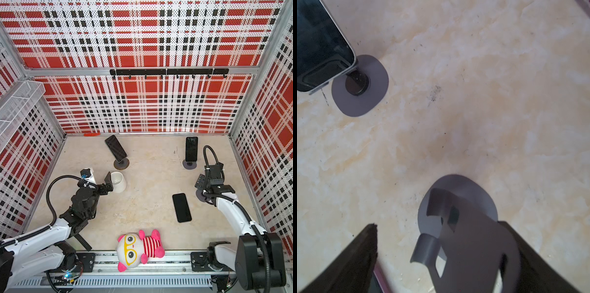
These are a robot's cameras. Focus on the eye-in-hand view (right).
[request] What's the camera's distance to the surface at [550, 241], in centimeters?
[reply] 17.3 cm
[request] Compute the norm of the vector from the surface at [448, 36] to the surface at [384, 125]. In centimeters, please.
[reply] 14.4 cm
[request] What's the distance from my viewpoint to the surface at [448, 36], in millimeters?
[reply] 223 mm
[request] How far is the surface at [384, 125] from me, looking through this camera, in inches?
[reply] 8.4 in
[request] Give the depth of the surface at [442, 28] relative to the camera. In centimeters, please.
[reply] 22.7 cm
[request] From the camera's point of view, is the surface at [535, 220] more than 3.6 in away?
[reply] yep
